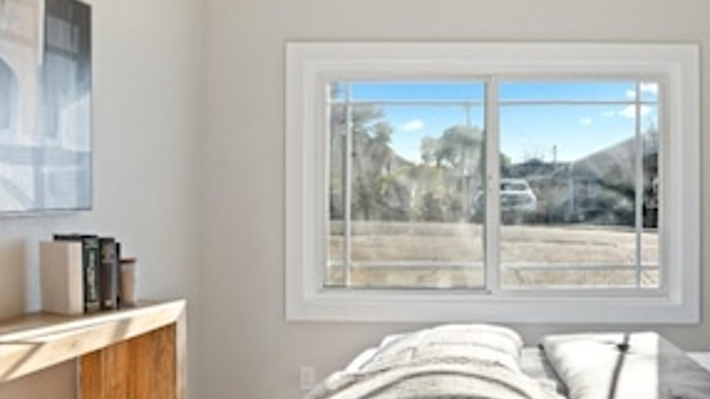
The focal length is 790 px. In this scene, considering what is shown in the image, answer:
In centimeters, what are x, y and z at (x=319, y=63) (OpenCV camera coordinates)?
(-17, -73, 435)

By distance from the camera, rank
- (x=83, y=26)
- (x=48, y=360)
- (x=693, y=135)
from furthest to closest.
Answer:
1. (x=693, y=135)
2. (x=83, y=26)
3. (x=48, y=360)

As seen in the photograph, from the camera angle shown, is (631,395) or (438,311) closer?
(631,395)

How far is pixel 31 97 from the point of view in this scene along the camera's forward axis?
9.58ft

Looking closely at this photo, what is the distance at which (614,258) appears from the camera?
4166 mm

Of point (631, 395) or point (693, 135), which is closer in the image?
point (631, 395)

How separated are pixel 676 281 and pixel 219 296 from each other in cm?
245

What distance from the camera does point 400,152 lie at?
4382 millimetres

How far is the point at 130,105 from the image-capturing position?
12.1 feet

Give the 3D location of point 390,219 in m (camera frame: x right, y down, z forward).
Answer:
(0.21, 0.11, 4.40)

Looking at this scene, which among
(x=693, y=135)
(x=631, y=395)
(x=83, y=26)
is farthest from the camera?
(x=693, y=135)

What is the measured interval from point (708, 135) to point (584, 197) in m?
0.74

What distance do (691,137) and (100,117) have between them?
283cm

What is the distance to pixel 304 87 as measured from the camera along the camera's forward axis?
4.36 meters

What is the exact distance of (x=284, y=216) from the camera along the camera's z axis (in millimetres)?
4381

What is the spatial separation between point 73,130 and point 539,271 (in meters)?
2.38

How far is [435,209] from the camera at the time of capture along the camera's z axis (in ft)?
14.2

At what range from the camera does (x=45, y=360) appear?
2.33m

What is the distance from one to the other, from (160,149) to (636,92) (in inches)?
96.8

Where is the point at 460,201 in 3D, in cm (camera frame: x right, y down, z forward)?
(59, 1, 432)

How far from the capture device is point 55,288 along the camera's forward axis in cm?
285

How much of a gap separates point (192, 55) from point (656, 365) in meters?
2.95
